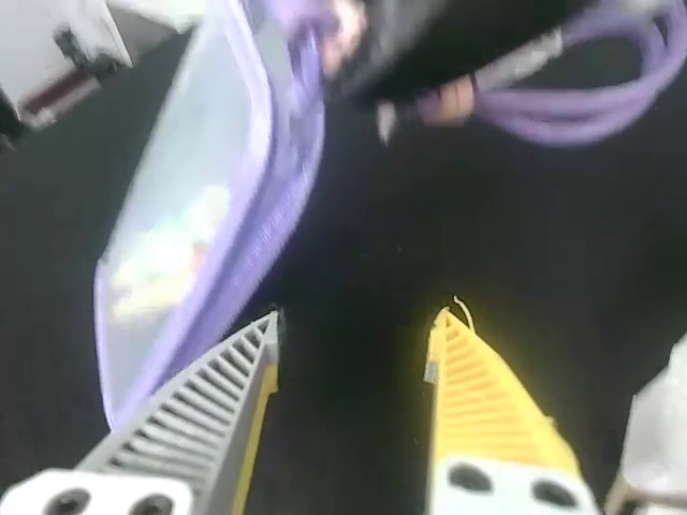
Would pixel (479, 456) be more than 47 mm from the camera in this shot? Yep.
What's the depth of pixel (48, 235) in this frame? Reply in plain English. In camera coordinates, pixel (48, 235) has a depth of 390 mm.
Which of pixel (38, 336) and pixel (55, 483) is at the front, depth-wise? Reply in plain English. Between pixel (55, 483) and pixel (38, 336), the nearer to the camera turns out to be pixel (55, 483).
